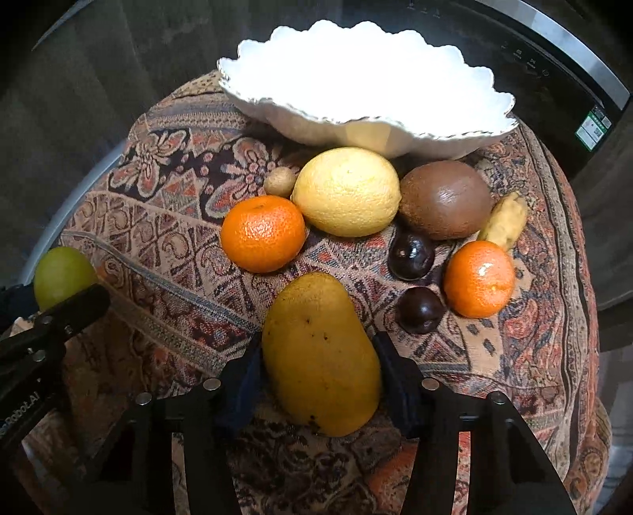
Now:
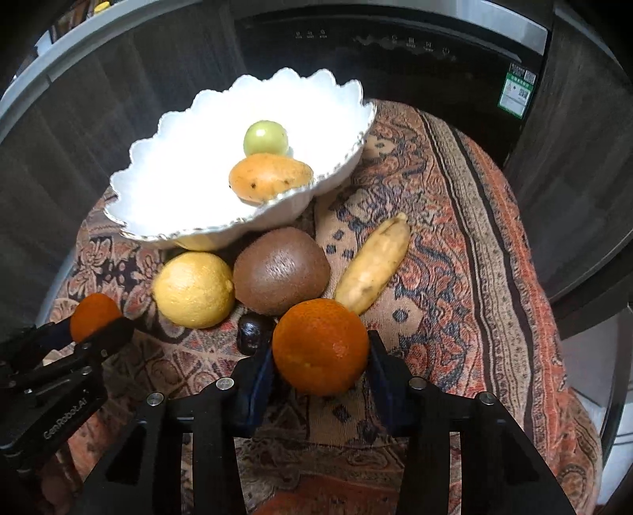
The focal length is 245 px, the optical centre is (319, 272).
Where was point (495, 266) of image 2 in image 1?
[570, 259]
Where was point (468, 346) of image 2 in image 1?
[557, 313]
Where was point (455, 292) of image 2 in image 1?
[549, 267]
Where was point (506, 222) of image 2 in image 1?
[575, 229]
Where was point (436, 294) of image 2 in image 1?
[538, 264]
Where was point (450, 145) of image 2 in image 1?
[538, 151]
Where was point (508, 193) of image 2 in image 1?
[576, 207]
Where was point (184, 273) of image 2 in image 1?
[365, 165]
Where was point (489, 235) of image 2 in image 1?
[566, 234]
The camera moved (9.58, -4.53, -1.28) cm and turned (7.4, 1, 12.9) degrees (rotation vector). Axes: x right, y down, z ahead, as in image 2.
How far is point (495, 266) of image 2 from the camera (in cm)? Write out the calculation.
Same point in image 1: (570, 259)
Lens distortion: too large to triangulate
Estimated depth ~ 16.6 cm
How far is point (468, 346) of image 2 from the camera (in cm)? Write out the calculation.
Same point in image 1: (557, 313)
Lens distortion: too large to triangulate
Estimated depth ~ 14.2 cm
